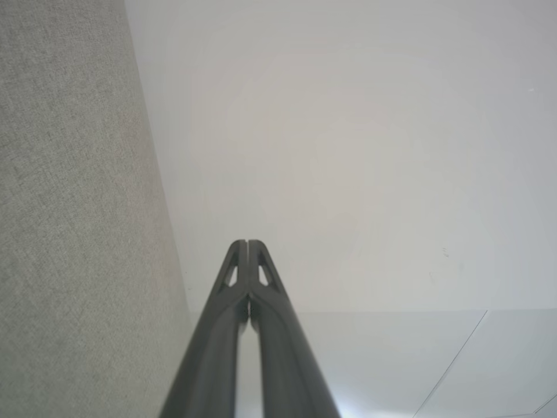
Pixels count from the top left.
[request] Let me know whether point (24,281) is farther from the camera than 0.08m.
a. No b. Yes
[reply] b
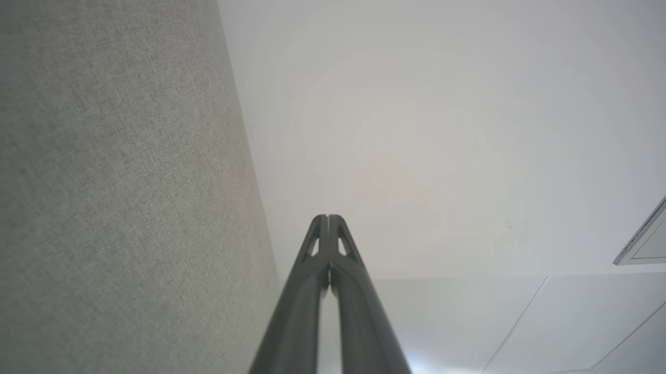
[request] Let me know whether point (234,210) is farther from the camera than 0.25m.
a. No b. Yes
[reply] b
